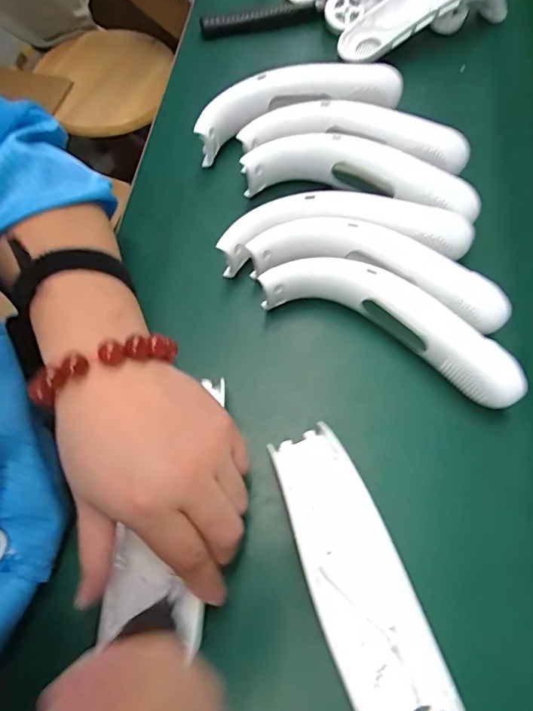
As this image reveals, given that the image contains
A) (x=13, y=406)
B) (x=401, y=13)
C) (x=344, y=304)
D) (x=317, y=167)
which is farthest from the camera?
(x=401, y=13)

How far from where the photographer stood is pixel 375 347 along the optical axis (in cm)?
37.0

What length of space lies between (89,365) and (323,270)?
179mm

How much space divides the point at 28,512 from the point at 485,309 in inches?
12.76

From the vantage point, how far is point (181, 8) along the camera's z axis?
2.735 ft

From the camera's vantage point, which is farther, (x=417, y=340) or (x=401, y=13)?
(x=401, y=13)

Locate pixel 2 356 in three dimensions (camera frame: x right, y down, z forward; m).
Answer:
(-0.150, 0.000, 0.278)

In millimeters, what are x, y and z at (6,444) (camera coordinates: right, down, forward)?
(-141, 48, 266)

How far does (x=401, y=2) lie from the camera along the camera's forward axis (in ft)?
1.573

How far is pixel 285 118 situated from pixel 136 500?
0.349 meters

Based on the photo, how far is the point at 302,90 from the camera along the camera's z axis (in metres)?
0.428

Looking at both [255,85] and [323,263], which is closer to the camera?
[323,263]

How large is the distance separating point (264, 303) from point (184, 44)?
347 mm

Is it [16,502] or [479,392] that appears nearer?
[16,502]

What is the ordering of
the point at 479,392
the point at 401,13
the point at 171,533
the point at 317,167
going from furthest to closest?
the point at 401,13
the point at 317,167
the point at 479,392
the point at 171,533

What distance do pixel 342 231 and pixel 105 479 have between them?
0.794 feet

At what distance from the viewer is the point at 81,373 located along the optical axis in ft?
0.831

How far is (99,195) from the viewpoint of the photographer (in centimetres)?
32.8

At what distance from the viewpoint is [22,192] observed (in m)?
0.297

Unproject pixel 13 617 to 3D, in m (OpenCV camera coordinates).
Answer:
(-0.149, 0.155, 0.292)

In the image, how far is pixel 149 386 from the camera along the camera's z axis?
0.262m

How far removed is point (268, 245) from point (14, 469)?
0.227 metres

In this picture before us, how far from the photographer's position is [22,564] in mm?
293
